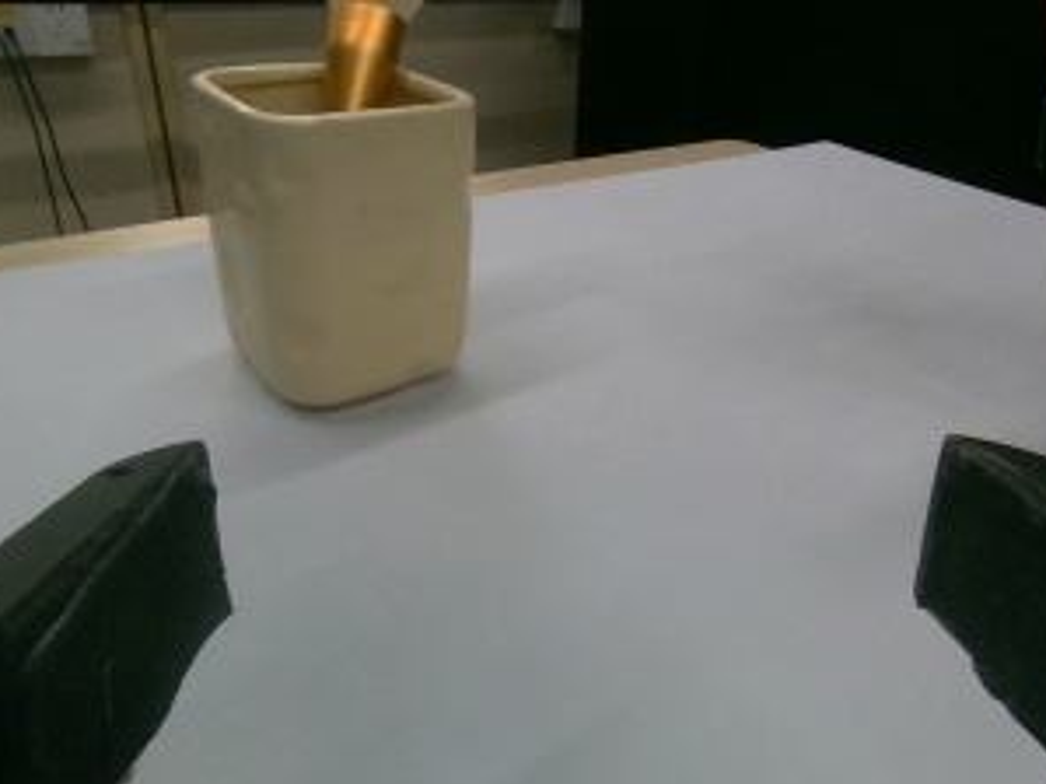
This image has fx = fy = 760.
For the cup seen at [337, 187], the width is 95 millimeters.
